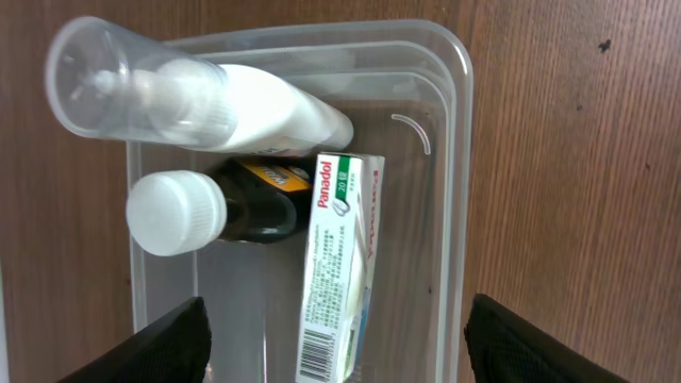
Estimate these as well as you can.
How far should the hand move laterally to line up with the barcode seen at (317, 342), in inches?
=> left: 0.5 in
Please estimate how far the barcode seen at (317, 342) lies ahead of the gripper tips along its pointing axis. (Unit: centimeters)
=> 5.3 cm
